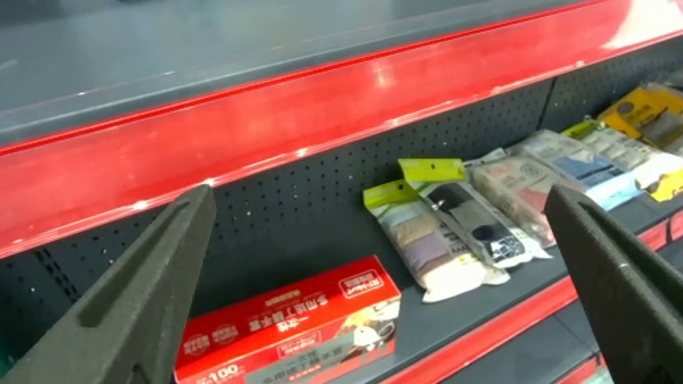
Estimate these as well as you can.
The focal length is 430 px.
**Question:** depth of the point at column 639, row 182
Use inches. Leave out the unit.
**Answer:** 29.4

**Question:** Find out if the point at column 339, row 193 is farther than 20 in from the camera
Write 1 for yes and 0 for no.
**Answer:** 1

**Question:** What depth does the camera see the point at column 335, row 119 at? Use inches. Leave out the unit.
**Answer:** 8.8

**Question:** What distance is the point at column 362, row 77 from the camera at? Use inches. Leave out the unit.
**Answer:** 8.8

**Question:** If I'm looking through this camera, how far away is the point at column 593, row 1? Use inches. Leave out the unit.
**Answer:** 11.0

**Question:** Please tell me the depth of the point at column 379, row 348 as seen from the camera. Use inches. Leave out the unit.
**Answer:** 20.7

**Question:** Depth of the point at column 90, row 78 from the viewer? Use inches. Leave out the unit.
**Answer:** 8.0

